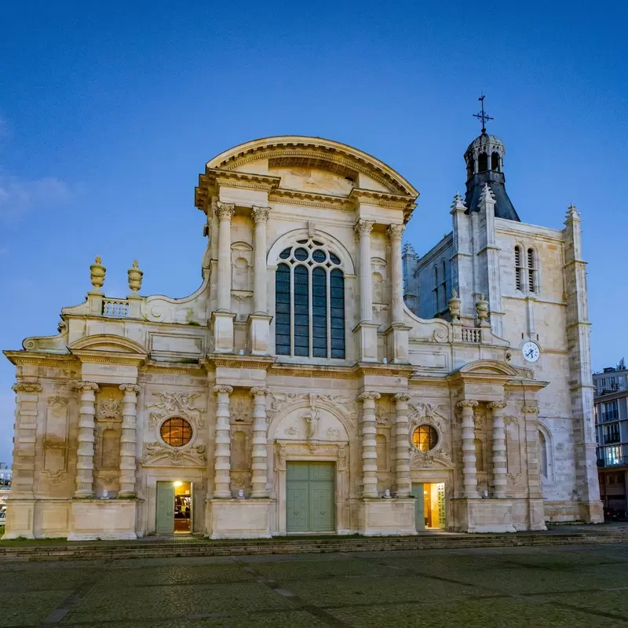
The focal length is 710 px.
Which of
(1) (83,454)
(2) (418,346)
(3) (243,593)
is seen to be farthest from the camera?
(2) (418,346)

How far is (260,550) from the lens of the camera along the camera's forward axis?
23.1 meters

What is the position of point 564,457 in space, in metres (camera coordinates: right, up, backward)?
(14.48, -8.30, -41.34)

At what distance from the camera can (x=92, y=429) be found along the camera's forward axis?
25719mm

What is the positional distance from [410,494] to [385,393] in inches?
161

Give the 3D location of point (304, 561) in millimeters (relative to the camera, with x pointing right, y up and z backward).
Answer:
(-277, -6998, -20172)

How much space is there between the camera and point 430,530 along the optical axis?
30.6 meters

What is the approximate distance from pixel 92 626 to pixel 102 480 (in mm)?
15962

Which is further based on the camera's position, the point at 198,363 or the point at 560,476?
the point at 560,476

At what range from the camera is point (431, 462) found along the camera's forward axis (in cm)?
3003

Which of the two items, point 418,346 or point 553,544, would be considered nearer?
point 553,544

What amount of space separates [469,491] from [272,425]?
28.2 feet

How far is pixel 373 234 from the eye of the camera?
1246 inches

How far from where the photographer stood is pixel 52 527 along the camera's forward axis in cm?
2564

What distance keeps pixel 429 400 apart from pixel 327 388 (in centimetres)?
469

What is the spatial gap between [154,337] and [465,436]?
44.0ft

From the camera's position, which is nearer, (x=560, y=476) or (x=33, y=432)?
(x=33, y=432)

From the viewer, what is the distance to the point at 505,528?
2936 cm

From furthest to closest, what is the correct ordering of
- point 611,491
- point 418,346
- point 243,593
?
1. point 611,491
2. point 418,346
3. point 243,593

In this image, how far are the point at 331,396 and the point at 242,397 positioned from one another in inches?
147

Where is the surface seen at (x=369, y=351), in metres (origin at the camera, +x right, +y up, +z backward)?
(2.28, -1.53, -29.36)

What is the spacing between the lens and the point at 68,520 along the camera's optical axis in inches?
1014

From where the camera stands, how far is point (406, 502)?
28.1 meters
